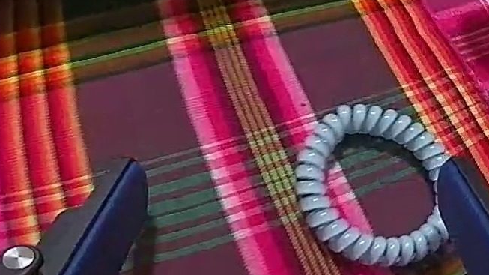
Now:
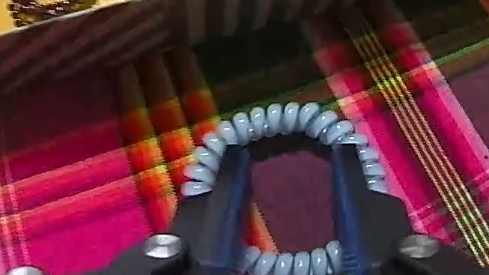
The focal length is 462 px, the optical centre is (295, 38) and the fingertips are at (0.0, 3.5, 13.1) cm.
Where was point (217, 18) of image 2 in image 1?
out of view
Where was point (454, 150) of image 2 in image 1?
[270, 95]
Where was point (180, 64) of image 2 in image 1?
[47, 2]
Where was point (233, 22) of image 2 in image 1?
out of view
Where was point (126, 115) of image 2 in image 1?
out of view
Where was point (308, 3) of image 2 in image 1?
out of view
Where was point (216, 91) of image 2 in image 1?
[68, 24]
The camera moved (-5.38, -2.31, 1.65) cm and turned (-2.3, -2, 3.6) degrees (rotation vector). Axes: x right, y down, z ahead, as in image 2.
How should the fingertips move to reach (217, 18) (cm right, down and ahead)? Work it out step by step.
Match in image 1: out of view, so can't triangulate
Depth by eye ~ 13.8 cm
Right of the camera = (x - centre x) * depth / focal length = (217 - 295) * 13.8 / 462 = -2.3 cm
Down from the camera = (y - centre y) * depth / focal length = (18 - 38) * 13.8 / 462 = -0.6 cm
Offset = (right, down, depth) - fingertips = (-2.3, -0.6, 13.8) - (0.0, 3.5, 13.1) = (-2.3, -4.1, 0.7) cm
Between the fingers? no
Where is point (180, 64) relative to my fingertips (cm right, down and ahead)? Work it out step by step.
Match in image 1: (47, 2)
Lens distortion: too large to triangulate
Depth by eye ~ 14.6 cm
Right of the camera = (x - centre x) * depth / focal length = (180 - 295) * 14.6 / 462 = -3.6 cm
Down from the camera = (y - centre y) * depth / focal length = (64 - 38) * 14.6 / 462 = 0.8 cm
Offset = (right, down, depth) - fingertips = (-3.6, 0.8, 14.6) - (0.0, 3.5, 13.1) = (-3.6, -2.7, 1.5) cm
Between the fingers? no
